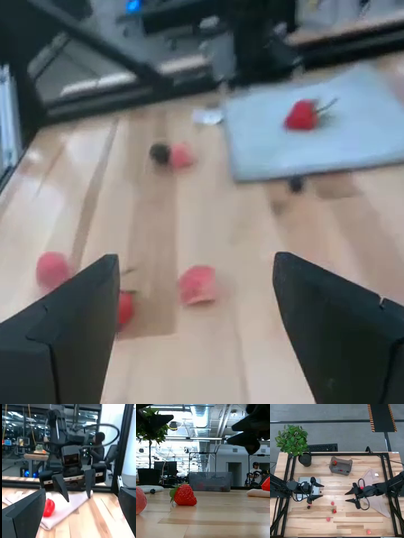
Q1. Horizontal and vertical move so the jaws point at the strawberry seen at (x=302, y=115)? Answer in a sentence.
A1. Move 14 cm to the right and 1 cm up.

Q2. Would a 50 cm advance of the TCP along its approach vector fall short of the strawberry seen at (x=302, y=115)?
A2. No

